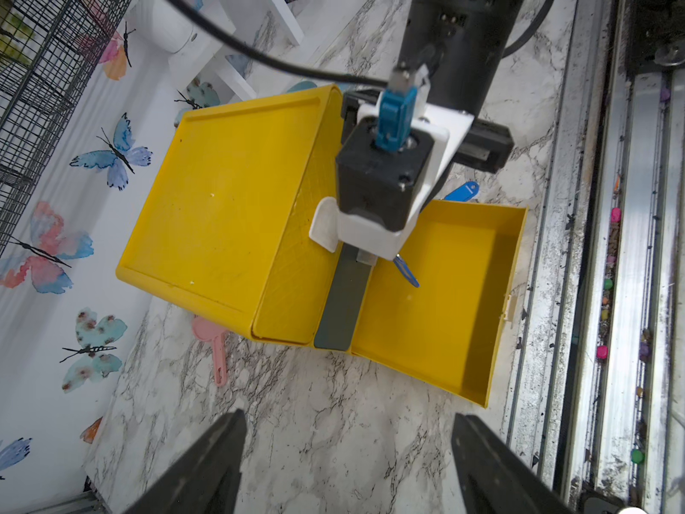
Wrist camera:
From the viewpoint of this photo, the spot at pixel (233,361) is 18.6 inches away.
In this image, the depth of the spot at pixel (213,170) is roughly 10.3 inches.
From where the picture was taken, the spot at pixel (265,115) is about 9.9 inches away.
The camera's distance to the spot at pixel (302,99) comes out to 9.0 inches.
